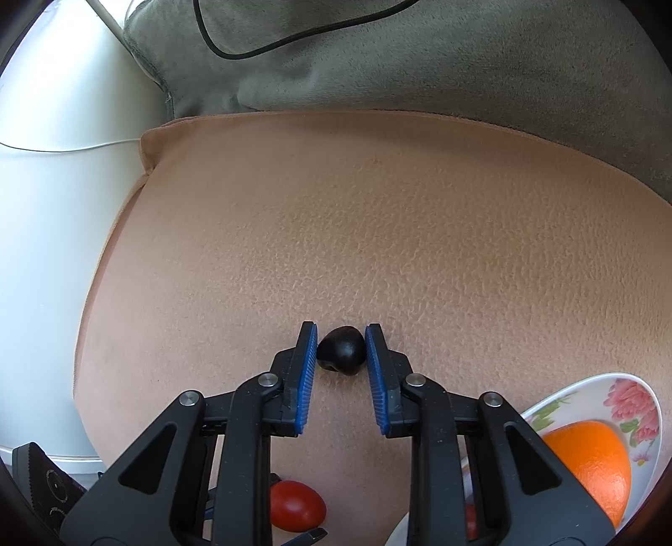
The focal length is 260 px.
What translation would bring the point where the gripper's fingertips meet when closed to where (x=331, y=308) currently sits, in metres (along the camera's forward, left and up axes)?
(0.011, 0.004, 0.014)

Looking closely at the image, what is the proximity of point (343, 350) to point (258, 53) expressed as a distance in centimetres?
16.6

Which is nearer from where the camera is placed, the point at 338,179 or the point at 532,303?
the point at 532,303

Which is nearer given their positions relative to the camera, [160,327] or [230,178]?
[160,327]

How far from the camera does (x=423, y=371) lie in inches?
4.53

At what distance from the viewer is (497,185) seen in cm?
13.2

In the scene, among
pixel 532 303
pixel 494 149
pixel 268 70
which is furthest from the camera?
pixel 268 70

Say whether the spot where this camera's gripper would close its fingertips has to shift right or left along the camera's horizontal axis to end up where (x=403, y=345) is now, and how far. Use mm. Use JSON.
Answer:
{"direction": "right", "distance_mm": 32}

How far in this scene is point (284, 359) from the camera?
94 millimetres

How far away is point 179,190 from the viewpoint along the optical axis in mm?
227

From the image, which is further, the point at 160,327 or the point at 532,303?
the point at 160,327

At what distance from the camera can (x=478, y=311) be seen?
0.382 ft

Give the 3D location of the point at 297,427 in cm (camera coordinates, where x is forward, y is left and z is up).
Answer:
(6.5, 1.2, -4.8)

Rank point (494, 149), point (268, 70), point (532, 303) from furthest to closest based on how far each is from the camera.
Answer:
point (268, 70) > point (494, 149) > point (532, 303)

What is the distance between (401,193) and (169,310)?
0.194 metres

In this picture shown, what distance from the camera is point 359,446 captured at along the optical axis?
4.32 inches

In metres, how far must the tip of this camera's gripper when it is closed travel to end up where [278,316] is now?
0.041

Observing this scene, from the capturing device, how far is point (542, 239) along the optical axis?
0.376ft

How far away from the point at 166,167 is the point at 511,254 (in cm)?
35.5

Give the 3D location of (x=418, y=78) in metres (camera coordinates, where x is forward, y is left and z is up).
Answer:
(0.117, -0.048, 0.110)

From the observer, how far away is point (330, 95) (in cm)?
16.0

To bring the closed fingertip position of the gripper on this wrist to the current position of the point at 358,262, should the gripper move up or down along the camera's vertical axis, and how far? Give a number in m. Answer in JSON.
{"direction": "up", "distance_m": 0.039}

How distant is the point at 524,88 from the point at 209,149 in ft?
0.922

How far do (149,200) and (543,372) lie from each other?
1.284 feet

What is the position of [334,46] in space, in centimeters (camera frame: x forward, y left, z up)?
(12.4, 0.2, 14.3)

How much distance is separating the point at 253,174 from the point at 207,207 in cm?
5.1

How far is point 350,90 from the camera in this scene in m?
0.148
